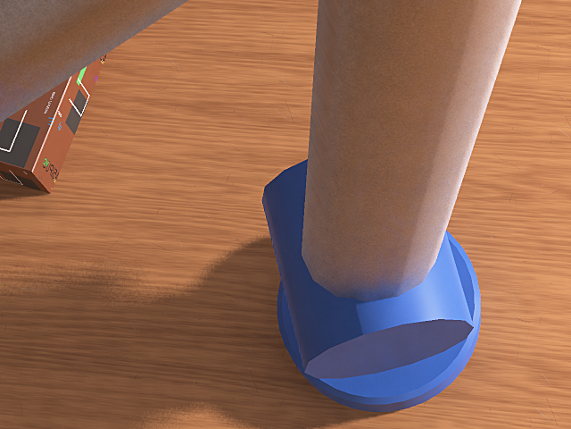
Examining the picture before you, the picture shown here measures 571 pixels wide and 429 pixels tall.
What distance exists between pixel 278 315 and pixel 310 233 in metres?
0.205

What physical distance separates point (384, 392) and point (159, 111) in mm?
285

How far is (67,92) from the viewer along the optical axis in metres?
1.111

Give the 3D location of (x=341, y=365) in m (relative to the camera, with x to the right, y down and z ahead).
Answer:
(0.035, 0.094, 0.939)

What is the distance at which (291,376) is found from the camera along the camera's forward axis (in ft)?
3.502

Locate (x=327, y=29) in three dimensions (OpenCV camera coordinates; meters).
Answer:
(0.017, -0.075, 0.617)

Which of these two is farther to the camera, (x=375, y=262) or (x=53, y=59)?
(x=375, y=262)

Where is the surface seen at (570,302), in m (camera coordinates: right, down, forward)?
(0.199, 0.061, 1.057)

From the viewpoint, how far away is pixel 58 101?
3.624 ft

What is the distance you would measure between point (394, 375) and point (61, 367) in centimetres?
24.6

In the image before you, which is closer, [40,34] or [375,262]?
[40,34]

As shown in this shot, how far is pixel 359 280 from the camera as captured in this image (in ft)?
2.802

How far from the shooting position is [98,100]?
1154 mm

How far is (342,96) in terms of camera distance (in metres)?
0.651

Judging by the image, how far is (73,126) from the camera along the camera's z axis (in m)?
1.141

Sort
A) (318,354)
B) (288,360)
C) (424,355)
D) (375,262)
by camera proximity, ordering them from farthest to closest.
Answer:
(288,360) → (424,355) → (318,354) → (375,262)

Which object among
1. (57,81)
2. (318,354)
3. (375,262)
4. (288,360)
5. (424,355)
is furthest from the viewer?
(288,360)

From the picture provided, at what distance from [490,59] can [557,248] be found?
477mm

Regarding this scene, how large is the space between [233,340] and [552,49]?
0.317m

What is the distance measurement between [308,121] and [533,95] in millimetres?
166

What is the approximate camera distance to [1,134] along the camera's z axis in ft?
3.618

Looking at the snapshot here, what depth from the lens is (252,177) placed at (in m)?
1.118
